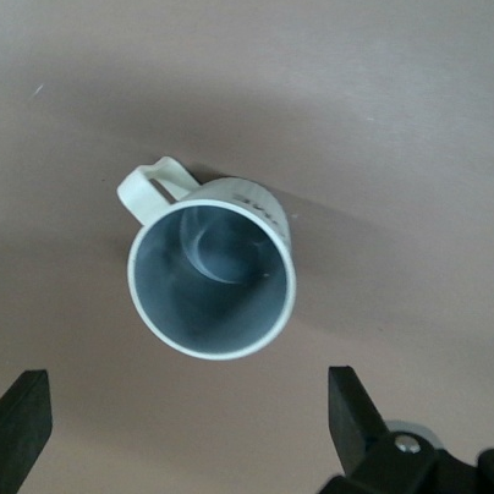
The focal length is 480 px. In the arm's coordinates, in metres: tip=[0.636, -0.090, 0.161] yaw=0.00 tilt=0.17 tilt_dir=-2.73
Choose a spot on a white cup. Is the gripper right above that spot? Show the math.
White cup: at (212, 270)
Where the gripper would land: (240, 246)
Offset right in the image ≈ -0.020 m
Offset up in the image ≈ -0.017 m
Image right, in the arm's axes = (cos(yaw), sin(yaw)) = (cos(0.00), sin(0.00)) = (1.000, 0.000)
Image up, in the arm's axes = (-sin(yaw), cos(yaw)) = (0.000, 1.000)
Move = offset right * image right + offset up * image up = -0.020 * (1.000, 0.000) + (-0.017) * (0.000, 1.000) = (-0.020, -0.017) m
Target = tip + move = (0.636, -0.090) + (-0.020, -0.017) = (0.616, -0.107) m
Distance to move = sqrt((-0.020)^2 + (-0.017)^2) = 0.026 m
Lined up (within 0.02 m)? 0.026 >= 0.02, so no
